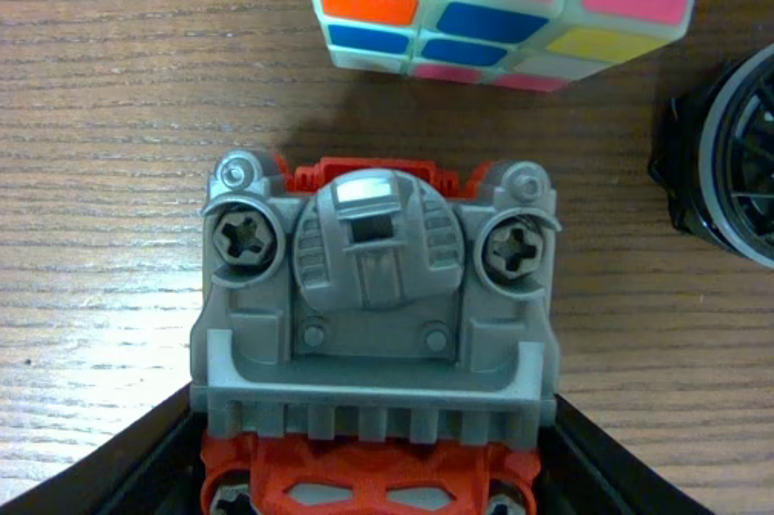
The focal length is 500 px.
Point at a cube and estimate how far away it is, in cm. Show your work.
Pixel: (511, 25)
Endpoints: (322, 27), (687, 27)
Apparent size = 687 - 322 = 365 px
Real size ~ 5.8 cm
Distance = focal length * real size / apparent size = 500 * 5.8 / 365 = 7.9 cm
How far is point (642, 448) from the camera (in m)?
0.14
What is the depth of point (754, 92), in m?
0.10
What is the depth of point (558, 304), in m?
0.13
